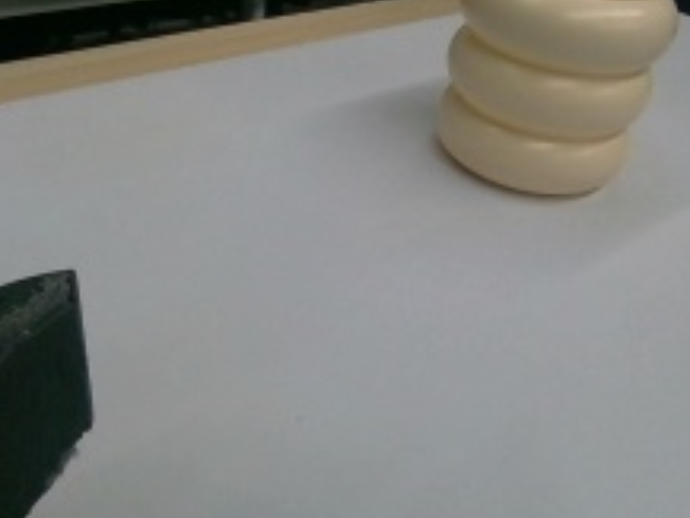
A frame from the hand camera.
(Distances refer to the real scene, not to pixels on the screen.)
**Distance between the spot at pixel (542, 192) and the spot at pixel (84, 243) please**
8.4 inches

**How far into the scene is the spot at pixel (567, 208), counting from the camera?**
13.5 inches

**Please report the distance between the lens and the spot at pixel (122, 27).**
70.1 inches

